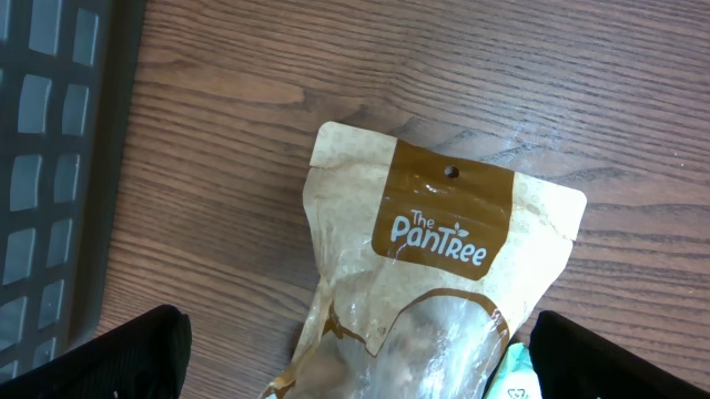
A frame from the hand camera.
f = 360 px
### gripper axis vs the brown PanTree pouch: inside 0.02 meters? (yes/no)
No

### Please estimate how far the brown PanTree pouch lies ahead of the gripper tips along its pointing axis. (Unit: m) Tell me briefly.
Around 0.086 meters forward.

